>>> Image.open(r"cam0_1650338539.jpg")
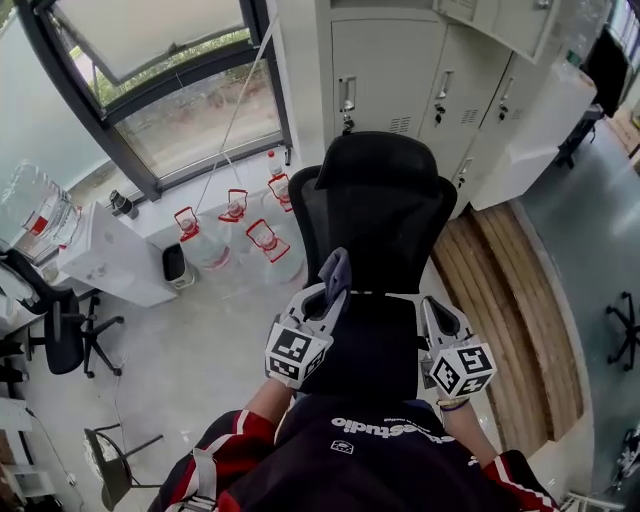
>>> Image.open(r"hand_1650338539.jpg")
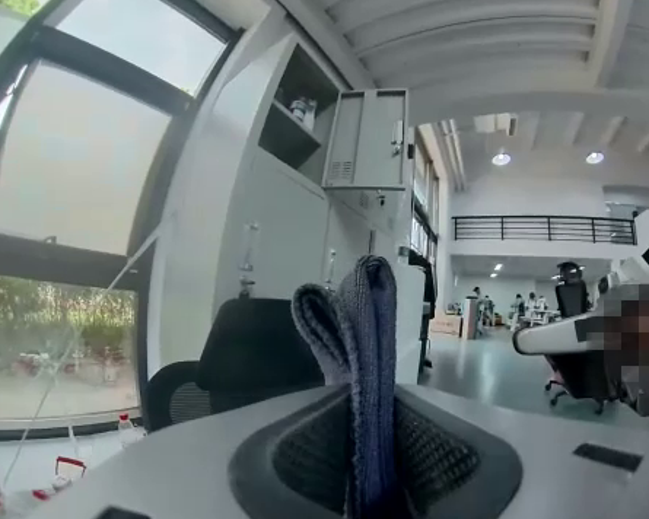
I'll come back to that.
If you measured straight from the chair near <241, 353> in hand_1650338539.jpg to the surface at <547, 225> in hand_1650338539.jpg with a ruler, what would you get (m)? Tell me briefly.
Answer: Around 7.99m, point to point.
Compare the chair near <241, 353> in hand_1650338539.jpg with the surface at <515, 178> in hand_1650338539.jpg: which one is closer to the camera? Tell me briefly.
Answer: The chair near <241, 353> in hand_1650338539.jpg, I think.
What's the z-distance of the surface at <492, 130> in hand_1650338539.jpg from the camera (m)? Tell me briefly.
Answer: About 4.33m from the camera.
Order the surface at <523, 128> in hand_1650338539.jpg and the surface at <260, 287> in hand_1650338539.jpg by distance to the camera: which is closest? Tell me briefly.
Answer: Looks like the surface at <260, 287> in hand_1650338539.jpg.
